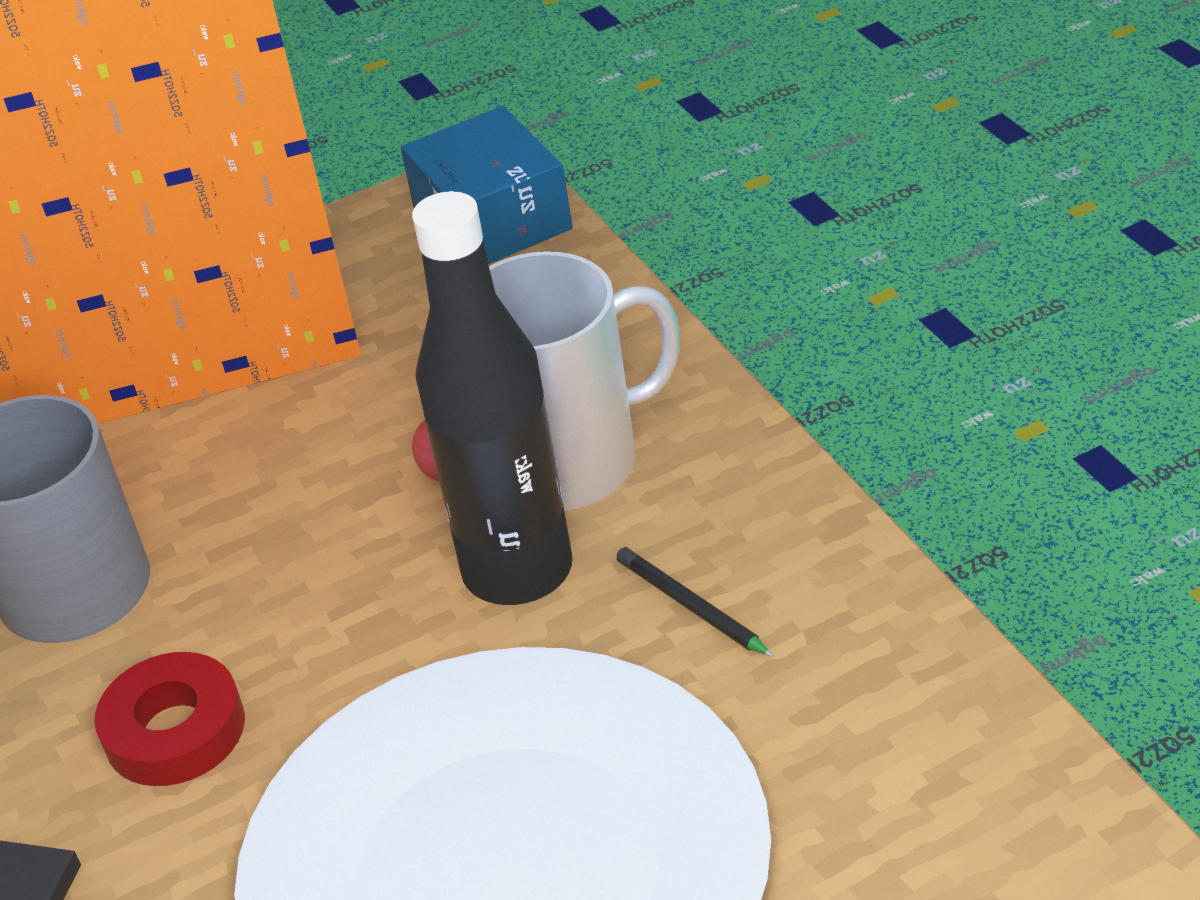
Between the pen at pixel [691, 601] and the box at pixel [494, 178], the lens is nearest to the pen.
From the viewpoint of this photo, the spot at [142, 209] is 115.0 centimeters away.
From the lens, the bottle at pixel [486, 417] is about 99.9 centimeters away.
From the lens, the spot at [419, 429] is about 114.4 centimeters away.
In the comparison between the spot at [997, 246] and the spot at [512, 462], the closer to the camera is the spot at [512, 462].
